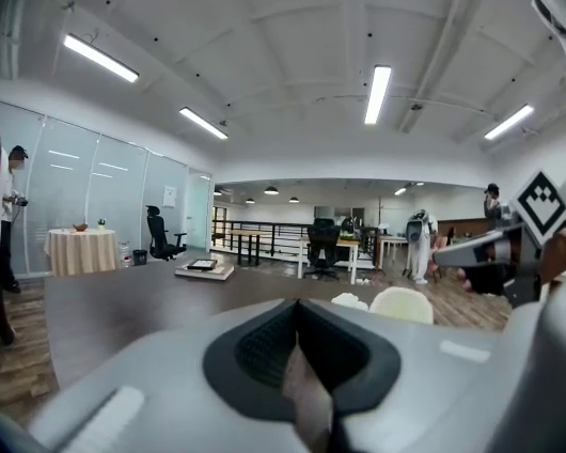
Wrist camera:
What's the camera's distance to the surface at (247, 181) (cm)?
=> 424.8 cm
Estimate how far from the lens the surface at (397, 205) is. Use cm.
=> 477.3 cm
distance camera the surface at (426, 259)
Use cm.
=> 229.9 cm
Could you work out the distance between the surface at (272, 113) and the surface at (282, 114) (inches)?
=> 9.0 in
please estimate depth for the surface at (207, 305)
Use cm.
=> 44.3 cm
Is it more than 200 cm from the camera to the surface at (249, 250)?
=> yes
